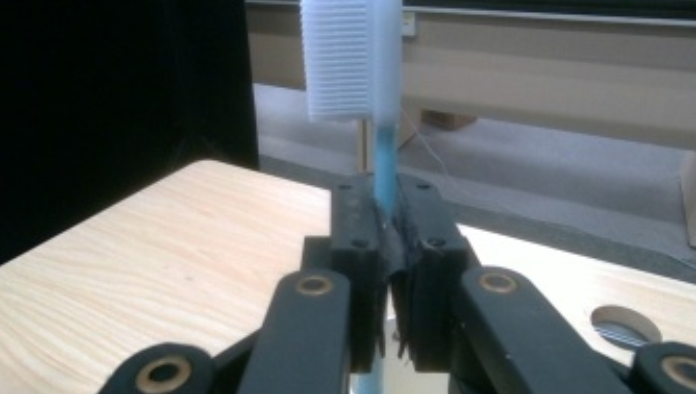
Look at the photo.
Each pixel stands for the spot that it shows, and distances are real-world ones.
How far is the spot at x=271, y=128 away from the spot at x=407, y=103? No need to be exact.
1.0 metres

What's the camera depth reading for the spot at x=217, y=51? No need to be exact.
1.4 metres

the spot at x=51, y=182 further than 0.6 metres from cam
Yes

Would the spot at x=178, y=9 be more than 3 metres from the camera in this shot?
No

